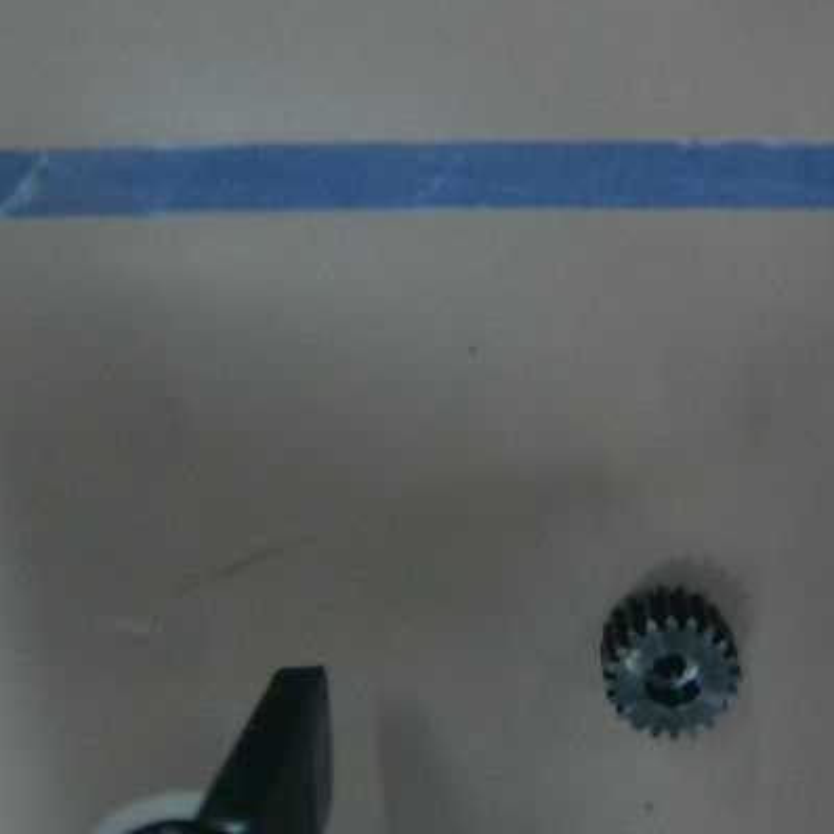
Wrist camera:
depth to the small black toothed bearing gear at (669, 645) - 15.6 centimeters
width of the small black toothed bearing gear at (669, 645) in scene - 2.2 centimeters
